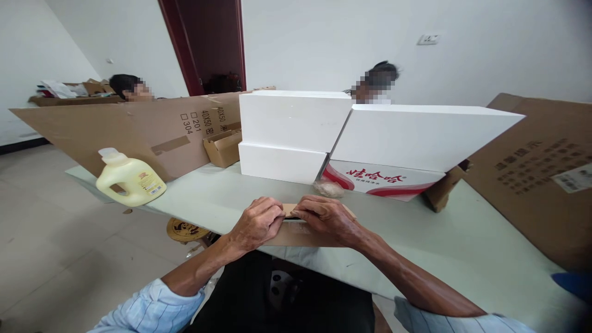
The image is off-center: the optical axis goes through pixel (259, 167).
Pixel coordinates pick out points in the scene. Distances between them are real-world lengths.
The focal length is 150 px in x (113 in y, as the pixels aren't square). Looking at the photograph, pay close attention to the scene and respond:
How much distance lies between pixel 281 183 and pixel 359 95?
3.855 ft

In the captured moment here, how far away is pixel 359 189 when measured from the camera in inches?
24.60

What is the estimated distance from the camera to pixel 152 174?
0.555 m

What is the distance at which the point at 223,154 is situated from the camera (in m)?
0.733

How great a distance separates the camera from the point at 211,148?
719 mm

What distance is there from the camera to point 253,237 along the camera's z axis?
247 mm

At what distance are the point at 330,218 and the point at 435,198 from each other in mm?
598

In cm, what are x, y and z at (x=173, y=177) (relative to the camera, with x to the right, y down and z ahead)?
(-40.1, 6.3, 68.1)

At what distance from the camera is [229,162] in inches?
30.95

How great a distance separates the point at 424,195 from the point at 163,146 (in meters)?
1.083

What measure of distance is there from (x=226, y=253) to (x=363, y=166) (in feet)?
1.837

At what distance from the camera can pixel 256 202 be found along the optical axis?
0.291m

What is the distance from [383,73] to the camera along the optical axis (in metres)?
0.949

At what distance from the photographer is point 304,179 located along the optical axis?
0.645 m

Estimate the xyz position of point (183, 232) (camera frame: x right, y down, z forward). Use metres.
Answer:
(-0.375, 0.429, 0.721)

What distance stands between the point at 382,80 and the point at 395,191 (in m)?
1.010

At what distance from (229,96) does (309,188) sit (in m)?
0.667

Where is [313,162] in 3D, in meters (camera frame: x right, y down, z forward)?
(0.213, -0.023, 0.574)
